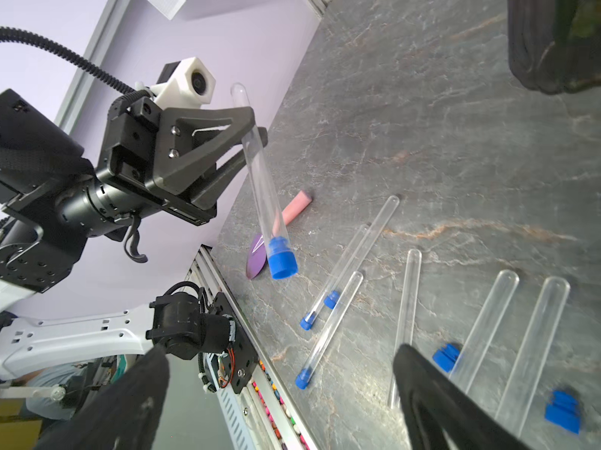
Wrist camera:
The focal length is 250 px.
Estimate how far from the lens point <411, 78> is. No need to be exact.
Estimated at 38 cm.
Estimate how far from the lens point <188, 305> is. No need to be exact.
Estimated at 42 cm.
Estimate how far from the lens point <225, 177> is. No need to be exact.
Estimated at 19 cm.
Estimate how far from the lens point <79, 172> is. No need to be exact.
Estimated at 19 cm.
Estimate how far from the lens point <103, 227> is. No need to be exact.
Estimated at 21 cm.
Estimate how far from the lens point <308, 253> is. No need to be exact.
Estimated at 41 cm.
